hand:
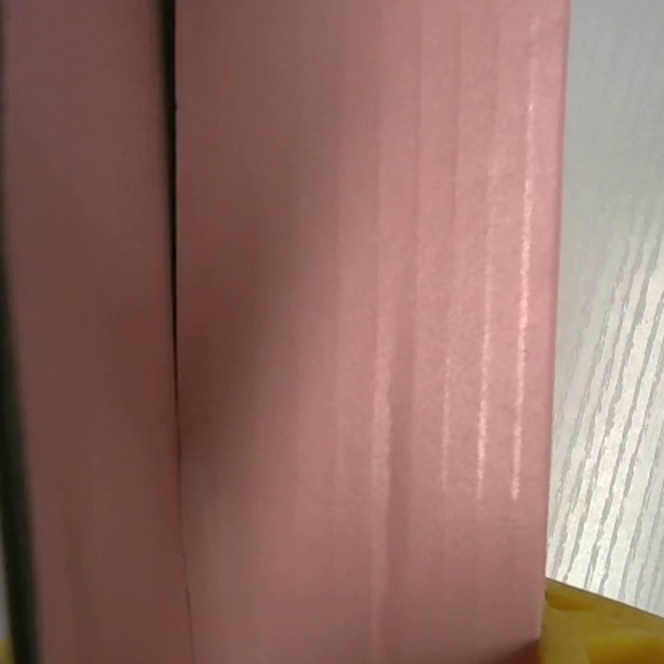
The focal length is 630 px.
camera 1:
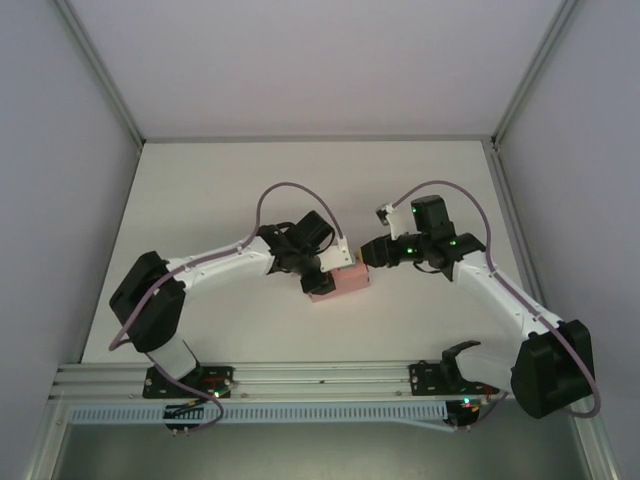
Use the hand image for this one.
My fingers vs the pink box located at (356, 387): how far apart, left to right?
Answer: 3 mm to the left
